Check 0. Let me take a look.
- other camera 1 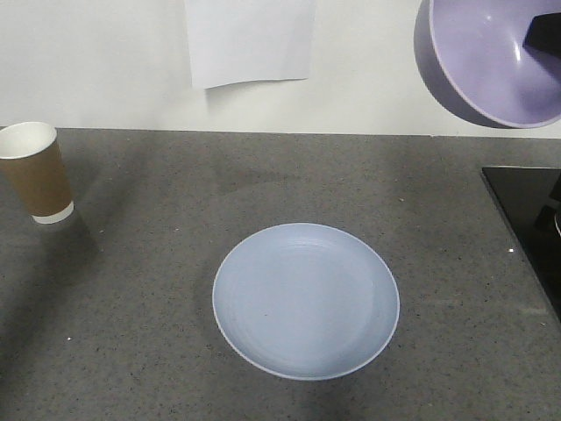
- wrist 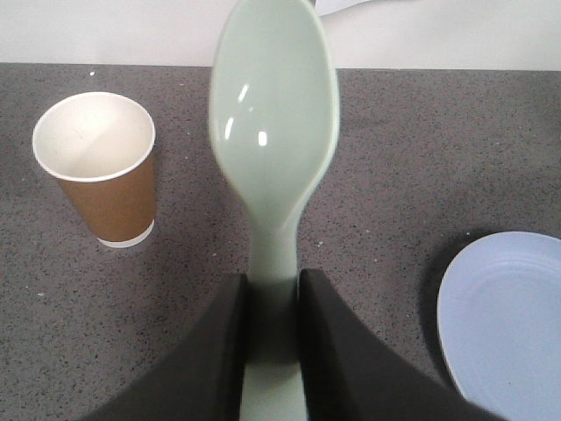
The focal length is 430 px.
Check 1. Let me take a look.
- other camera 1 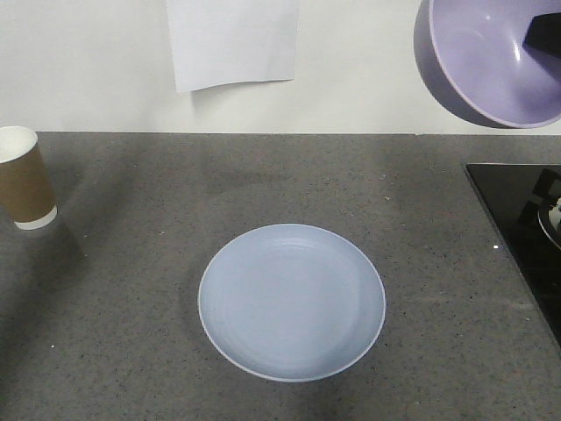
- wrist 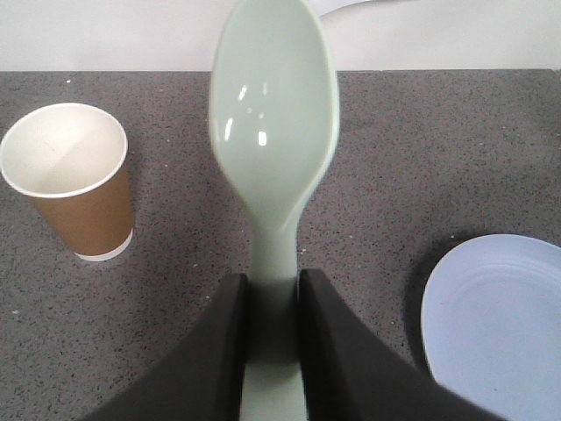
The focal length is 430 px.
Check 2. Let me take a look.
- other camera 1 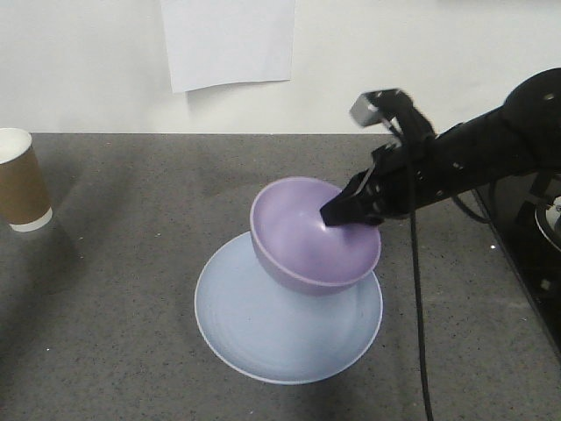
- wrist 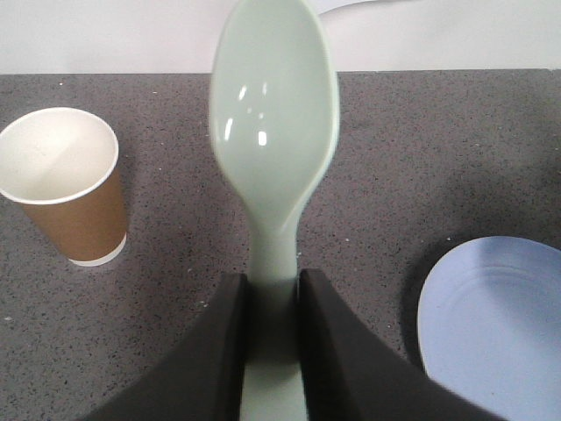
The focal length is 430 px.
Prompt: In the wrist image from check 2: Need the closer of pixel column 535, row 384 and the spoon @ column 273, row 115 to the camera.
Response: spoon @ column 273, row 115

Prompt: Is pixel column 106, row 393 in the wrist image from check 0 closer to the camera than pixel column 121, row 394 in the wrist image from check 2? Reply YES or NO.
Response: NO

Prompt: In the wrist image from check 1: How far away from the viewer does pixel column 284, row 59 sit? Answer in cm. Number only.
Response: 13.1

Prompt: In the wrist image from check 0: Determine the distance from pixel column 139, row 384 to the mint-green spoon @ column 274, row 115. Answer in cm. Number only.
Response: 8.2

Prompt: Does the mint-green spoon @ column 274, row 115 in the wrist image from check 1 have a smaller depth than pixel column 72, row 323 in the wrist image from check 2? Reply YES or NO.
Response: YES

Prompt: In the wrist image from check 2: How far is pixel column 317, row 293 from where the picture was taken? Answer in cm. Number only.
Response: 10.3

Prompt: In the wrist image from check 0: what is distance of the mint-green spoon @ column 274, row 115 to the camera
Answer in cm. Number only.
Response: 12.9

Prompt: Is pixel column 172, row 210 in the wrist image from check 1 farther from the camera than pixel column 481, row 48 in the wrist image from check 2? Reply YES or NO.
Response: NO

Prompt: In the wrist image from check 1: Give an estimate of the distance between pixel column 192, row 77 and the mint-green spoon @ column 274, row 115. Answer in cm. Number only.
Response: 46.8

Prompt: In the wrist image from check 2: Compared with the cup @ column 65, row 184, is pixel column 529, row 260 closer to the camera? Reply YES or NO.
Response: NO

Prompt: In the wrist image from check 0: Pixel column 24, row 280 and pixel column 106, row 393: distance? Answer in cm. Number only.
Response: 12.7

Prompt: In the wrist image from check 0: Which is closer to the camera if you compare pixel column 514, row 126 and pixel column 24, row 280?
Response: pixel column 24, row 280

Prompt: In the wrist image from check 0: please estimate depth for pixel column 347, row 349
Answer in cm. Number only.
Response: 8.1

